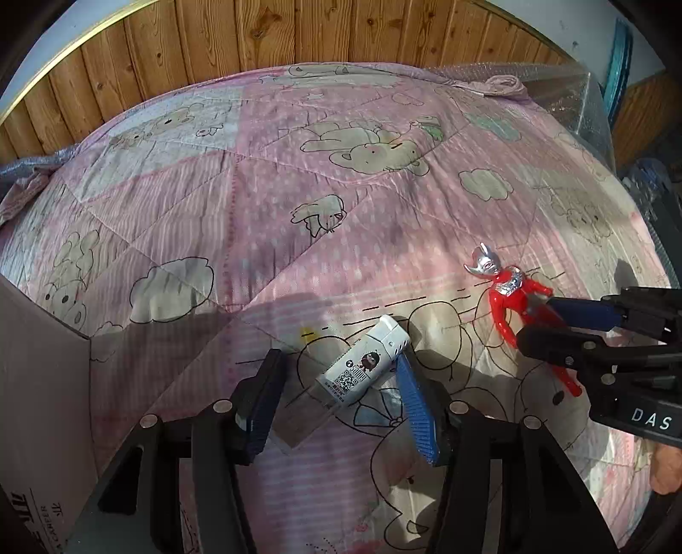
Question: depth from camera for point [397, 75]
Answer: 34.7 cm

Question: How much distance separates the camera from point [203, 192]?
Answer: 17.3 cm

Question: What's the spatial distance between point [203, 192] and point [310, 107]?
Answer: 17.4 cm

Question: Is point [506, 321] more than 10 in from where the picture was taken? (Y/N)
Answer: N

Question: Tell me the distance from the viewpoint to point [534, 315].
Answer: 12.1 cm

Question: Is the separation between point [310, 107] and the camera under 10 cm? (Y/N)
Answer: N

